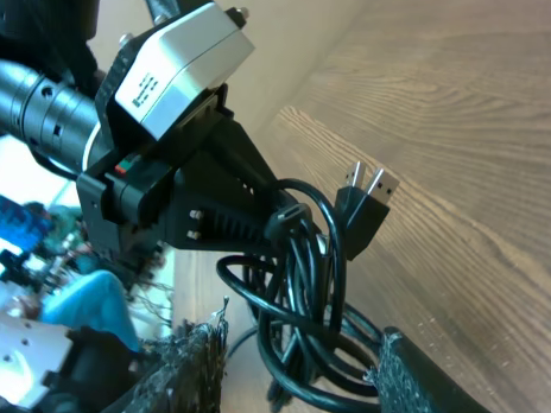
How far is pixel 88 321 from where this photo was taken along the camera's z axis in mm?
1747

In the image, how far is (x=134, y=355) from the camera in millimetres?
458

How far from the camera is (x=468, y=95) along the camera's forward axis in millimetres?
416

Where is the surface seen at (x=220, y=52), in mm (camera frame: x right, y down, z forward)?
(-19, -55, 138)

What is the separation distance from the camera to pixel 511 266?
0.270 meters

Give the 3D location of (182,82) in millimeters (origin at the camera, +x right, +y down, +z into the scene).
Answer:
(-31, -42, 131)

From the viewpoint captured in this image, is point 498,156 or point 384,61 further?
point 384,61

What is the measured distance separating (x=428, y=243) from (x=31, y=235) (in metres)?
2.807

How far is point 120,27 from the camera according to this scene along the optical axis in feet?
2.681

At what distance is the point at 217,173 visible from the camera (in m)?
0.188

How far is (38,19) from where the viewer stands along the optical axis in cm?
17.5

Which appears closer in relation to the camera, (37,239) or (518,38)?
(518,38)

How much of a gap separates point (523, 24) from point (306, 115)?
41.2 cm

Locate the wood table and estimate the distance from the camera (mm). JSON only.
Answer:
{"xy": [546, 170], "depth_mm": 290}

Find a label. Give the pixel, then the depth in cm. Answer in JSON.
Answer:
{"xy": [149, 80], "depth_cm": 13.7}

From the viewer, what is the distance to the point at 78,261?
9.896ft

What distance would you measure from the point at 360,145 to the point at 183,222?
38.9 centimetres

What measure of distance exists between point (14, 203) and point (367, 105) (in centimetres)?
270.6

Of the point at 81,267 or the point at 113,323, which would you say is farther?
the point at 81,267

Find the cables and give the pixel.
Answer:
(311, 287)
